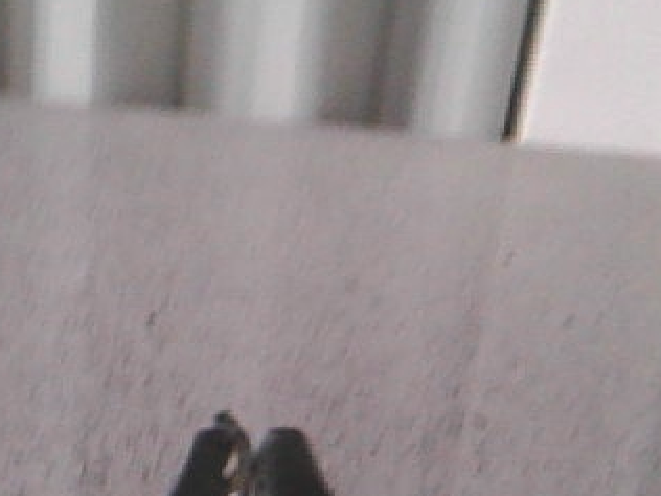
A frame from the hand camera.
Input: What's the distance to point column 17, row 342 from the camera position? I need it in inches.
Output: 13.7in
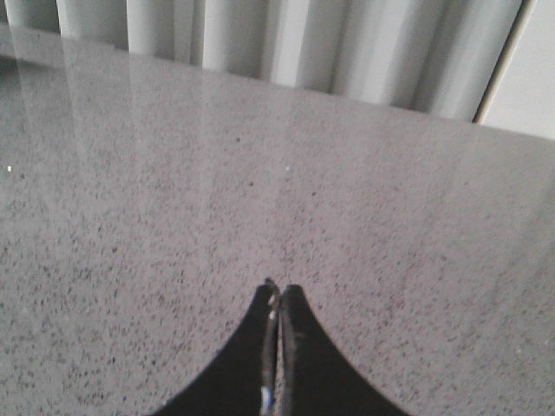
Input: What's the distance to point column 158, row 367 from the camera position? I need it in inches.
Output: 9.1in
